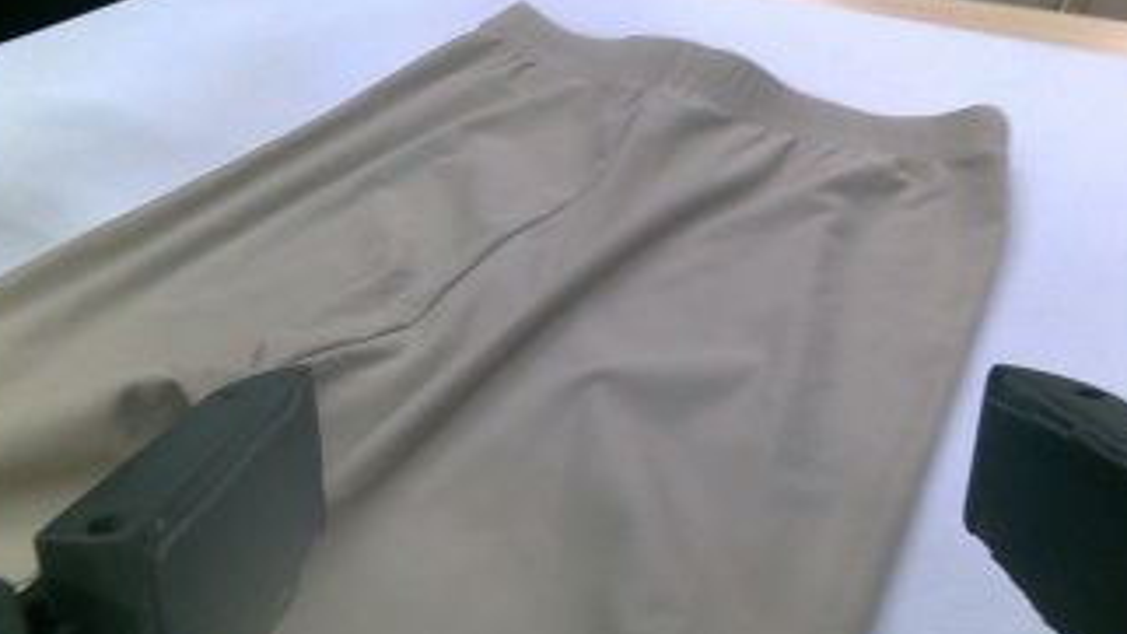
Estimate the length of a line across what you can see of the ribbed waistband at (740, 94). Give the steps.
True size ~ 2.6 cm
Edges: (736, 115), (748, 60)
Size in pixels = sqrt((748 - 736)**2 + (115 - 60)**2) = 56 px
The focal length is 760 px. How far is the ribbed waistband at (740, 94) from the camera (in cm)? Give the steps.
Distance from the camera = focal length * true size / size in pixels = 760 * 2.6 / 56 = 35.3 cm
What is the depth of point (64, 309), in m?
0.270
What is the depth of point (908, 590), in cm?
17.3
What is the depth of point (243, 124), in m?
0.368
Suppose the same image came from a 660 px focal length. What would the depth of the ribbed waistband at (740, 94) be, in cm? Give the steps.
Distance from the camera = focal length * true size / size in pixels = 660 * 2.6 / 56 = 30.6 cm
